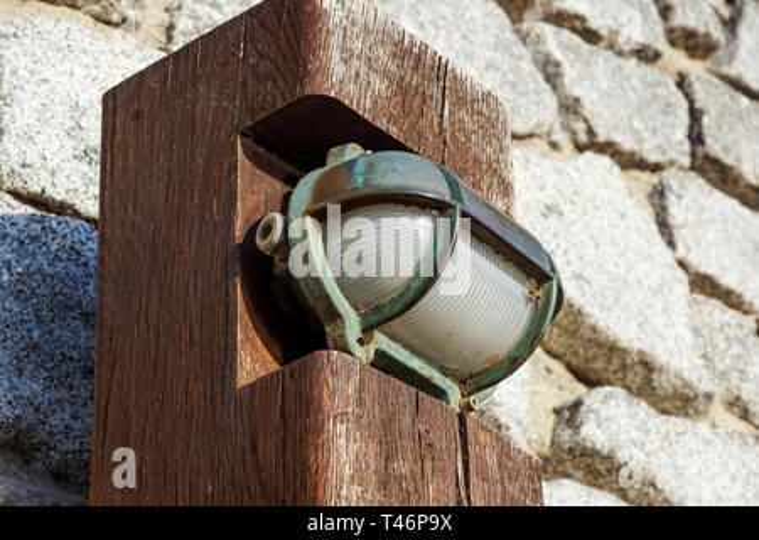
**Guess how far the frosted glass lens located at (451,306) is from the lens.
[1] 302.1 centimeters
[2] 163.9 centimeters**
[2]

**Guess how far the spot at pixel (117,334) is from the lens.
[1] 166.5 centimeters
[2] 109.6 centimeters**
[1]

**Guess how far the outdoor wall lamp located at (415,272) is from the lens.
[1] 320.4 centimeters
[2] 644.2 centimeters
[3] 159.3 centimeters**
[3]

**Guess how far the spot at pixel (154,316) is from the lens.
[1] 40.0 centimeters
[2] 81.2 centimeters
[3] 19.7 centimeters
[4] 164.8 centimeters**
[4]

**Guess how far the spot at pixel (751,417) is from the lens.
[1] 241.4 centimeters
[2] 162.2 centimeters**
[1]

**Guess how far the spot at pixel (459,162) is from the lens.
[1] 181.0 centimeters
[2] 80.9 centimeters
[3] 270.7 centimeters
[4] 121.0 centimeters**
[1]

